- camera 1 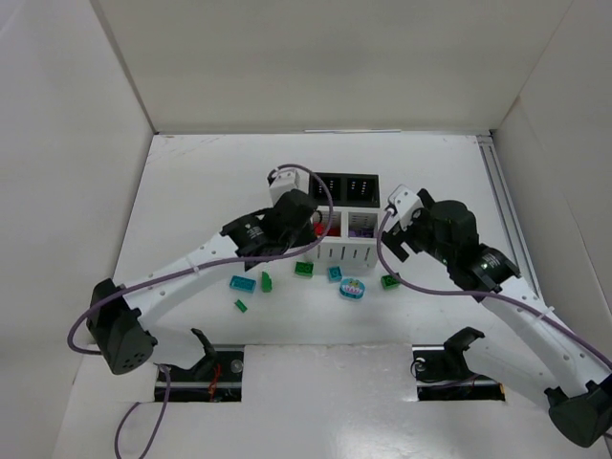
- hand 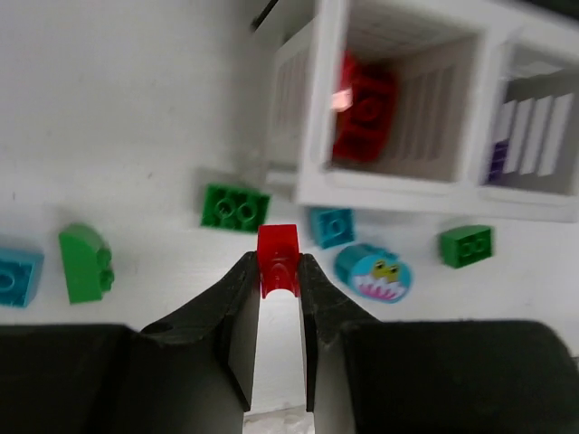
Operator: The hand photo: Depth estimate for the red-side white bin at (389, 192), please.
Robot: Approximately 168 mm.
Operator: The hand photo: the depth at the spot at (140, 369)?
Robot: Looks like 48 mm.
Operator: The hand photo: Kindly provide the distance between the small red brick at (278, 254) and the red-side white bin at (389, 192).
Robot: It comes to 63 mm.
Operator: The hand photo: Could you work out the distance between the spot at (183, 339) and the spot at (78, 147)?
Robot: Somewhere around 226 mm.
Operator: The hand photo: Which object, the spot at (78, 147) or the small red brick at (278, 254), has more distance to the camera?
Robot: The spot at (78, 147) lies farther out.
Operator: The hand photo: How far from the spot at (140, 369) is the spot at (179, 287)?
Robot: My estimate is 241 mm.
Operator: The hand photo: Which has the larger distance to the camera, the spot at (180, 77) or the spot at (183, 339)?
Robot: Probably the spot at (180, 77).
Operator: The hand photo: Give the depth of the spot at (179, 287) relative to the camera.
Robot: It's roughly 277 mm from the lens.
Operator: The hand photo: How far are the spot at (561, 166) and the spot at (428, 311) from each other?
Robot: About 199 mm.
